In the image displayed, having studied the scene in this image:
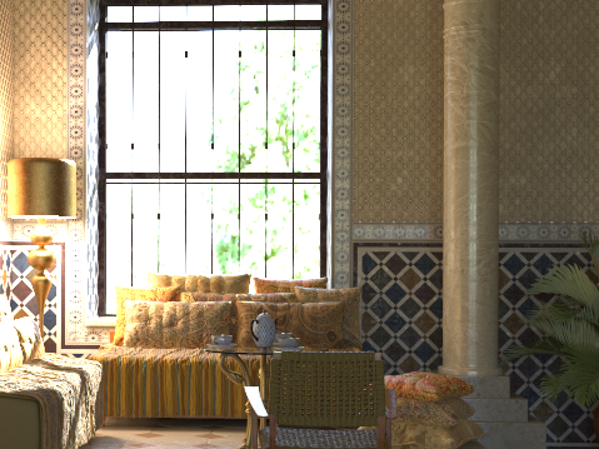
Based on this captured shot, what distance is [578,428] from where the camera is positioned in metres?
12.7

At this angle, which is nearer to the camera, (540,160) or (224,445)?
(224,445)

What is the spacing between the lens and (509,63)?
1280 centimetres

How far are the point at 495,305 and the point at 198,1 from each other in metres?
5.21

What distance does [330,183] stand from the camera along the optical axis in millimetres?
12823

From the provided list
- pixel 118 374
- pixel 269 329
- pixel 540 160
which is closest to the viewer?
pixel 269 329

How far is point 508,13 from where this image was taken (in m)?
12.8

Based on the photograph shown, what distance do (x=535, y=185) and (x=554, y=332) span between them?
2.08 m

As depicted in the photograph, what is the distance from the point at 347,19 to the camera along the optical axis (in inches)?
502

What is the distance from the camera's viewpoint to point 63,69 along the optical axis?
12649 millimetres

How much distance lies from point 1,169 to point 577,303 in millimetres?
6381

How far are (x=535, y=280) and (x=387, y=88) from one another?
108 inches

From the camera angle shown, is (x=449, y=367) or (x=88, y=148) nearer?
(x=449, y=367)

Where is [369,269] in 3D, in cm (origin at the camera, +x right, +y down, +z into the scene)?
(78, 51, 1267)

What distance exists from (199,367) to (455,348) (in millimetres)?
2717

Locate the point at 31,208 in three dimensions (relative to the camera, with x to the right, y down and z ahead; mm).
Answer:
(-2808, -173, 11440)

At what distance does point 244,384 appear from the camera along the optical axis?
9.29 meters

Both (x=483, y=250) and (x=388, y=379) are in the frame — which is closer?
(x=388, y=379)

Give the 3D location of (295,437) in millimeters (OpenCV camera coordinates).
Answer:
(-24, 1284, 6667)

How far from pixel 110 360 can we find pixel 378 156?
385 centimetres

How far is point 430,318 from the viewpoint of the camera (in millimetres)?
12668

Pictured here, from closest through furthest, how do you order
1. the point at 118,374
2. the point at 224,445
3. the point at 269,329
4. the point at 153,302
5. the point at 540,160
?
1. the point at 269,329
2. the point at 224,445
3. the point at 118,374
4. the point at 153,302
5. the point at 540,160

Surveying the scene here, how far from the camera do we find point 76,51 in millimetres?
12653
